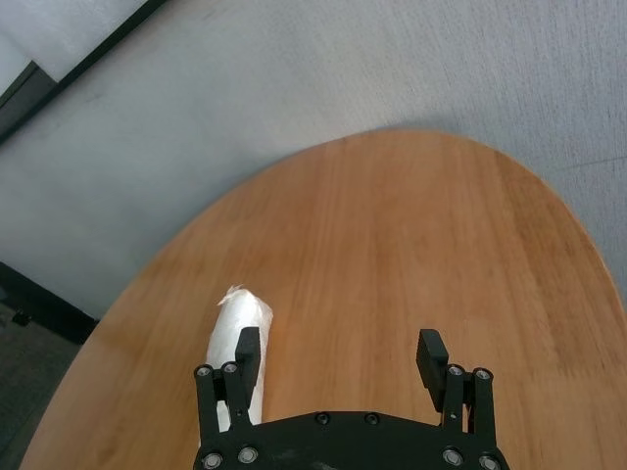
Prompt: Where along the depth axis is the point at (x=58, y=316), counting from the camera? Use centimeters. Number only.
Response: 211.7

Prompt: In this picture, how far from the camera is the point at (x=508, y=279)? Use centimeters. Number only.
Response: 25.3

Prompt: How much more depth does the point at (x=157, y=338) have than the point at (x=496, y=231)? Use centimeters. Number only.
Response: 16.0

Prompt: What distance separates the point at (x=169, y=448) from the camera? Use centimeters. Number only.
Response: 32.0

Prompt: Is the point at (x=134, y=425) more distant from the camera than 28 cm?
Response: yes

